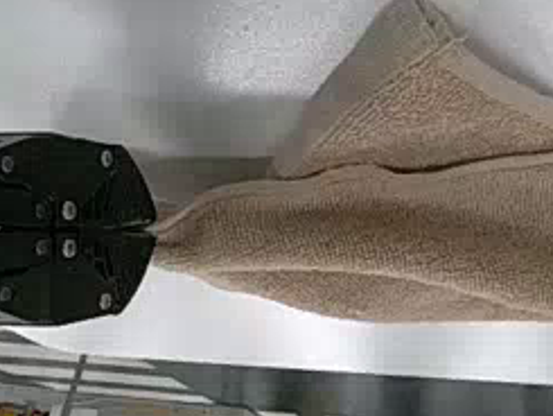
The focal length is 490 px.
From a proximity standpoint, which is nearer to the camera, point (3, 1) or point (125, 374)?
point (3, 1)

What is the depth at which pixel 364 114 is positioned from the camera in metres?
0.17

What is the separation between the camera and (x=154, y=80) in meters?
0.18

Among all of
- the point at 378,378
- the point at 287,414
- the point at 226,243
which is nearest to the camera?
the point at 226,243

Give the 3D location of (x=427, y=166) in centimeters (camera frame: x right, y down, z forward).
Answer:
(6.3, -1.7, 19.9)

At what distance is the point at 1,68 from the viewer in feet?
0.63

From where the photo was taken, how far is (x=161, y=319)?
44.6cm

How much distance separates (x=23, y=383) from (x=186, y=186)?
7.13 m

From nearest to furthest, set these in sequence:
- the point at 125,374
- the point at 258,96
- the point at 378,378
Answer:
the point at 258,96 < the point at 378,378 < the point at 125,374

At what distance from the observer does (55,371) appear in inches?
217.17

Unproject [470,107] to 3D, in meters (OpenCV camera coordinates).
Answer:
(0.066, -0.034, 0.163)

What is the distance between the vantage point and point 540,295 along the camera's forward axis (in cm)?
20.8

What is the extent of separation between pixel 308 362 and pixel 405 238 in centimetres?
34.6

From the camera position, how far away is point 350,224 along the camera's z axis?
0.21 m

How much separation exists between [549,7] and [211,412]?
7115 mm

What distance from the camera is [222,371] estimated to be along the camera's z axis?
448.3 cm

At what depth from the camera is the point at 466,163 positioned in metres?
0.20

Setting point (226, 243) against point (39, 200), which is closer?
point (39, 200)

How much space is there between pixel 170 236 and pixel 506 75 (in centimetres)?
15.0

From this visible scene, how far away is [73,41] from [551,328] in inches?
13.99

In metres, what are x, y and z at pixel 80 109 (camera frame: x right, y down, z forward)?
(-0.078, -0.039, 0.206)

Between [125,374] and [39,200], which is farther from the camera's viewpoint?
[125,374]

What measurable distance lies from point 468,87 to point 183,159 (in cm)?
12.6
